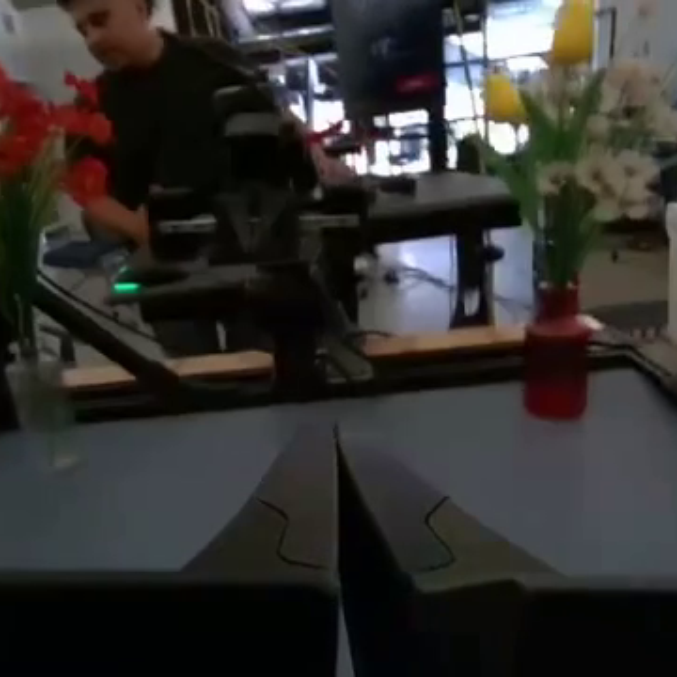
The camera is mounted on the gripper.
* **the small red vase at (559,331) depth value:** 57.2 centimeters
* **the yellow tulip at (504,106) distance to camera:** 51.0 centimeters
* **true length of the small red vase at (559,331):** 12.8 centimeters
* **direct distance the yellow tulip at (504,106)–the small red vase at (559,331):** 21.2 centimeters
